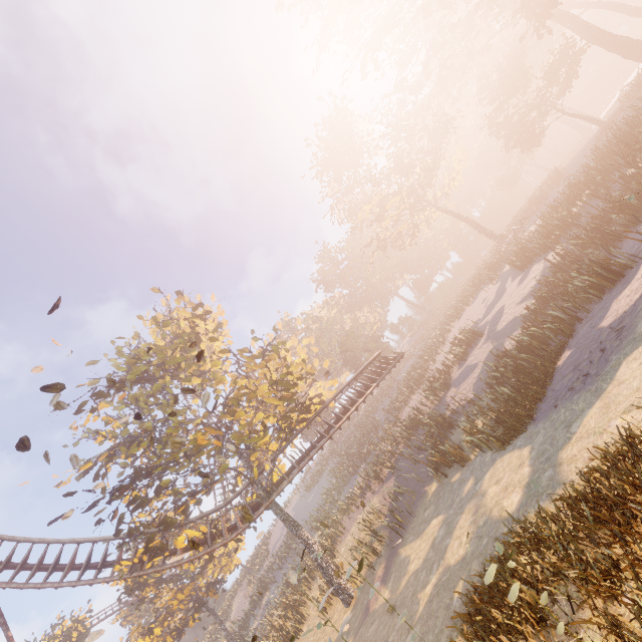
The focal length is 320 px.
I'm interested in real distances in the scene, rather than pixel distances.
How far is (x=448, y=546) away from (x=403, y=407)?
26830 millimetres

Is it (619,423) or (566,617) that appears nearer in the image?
(566,617)

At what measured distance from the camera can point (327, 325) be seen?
65.6 meters

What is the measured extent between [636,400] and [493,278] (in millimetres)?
28294

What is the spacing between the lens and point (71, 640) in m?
40.5

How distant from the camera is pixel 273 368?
67.4 ft

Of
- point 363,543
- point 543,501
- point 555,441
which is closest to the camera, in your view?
point 543,501

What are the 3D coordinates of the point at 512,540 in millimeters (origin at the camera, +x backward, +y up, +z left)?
(-6504, -4441, -3872)

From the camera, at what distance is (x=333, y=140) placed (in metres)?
38.7

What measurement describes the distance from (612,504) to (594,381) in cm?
455

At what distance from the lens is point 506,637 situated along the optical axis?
4773 millimetres

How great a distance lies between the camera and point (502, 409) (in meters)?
14.8

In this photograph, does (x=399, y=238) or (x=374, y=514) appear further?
(x=399, y=238)

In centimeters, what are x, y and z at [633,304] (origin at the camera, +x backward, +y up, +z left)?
(-902, 46, -878)

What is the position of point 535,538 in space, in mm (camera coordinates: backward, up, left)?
(-5902, -3993, -3938)

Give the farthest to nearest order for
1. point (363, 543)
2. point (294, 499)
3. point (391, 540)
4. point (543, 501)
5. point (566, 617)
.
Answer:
1. point (294, 499)
2. point (363, 543)
3. point (391, 540)
4. point (543, 501)
5. point (566, 617)

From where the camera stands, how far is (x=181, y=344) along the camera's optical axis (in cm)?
2145

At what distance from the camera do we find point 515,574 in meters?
5.59

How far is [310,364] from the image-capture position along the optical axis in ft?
205

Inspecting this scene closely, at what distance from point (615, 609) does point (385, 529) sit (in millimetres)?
16557

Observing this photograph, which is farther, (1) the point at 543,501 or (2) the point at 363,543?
(2) the point at 363,543

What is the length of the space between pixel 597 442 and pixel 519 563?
2907 millimetres

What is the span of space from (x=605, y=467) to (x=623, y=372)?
8.86 feet
